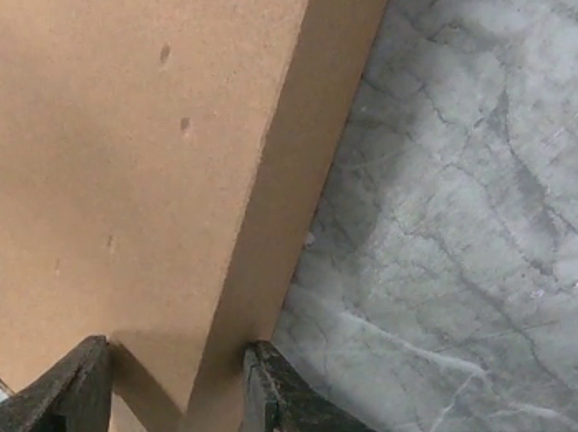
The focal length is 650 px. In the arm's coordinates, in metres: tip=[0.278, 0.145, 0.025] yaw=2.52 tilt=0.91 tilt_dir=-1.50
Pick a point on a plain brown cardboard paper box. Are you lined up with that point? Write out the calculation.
Plain brown cardboard paper box: at (128, 65)
Going straight down, the gripper lands at: (191, 345)
Error right in the picture ≈ -0.006 m
Error up in the picture ≈ 0.061 m
Picture right, in the arm's axes = (cos(yaw), sin(yaw)) = (cos(2.52), sin(2.52)) = (-0.813, 0.582)
Picture up, in the arm's axes = (-sin(yaw), cos(yaw)) = (-0.582, -0.813)
Move = error right × picture right + error up × picture up = -0.006 × (-0.813, 0.582) + 0.061 × (-0.582, -0.813) = (-0.031, -0.053) m
Goal = tip + move = (0.278, 0.145) + (-0.031, -0.053) = (0.247, 0.092) m
Distance to move = √((-0.031)² + (-0.053)²) = 0.061 m
Lined up (within 0.02 m)? 0.061 ≥ 0.02, so no
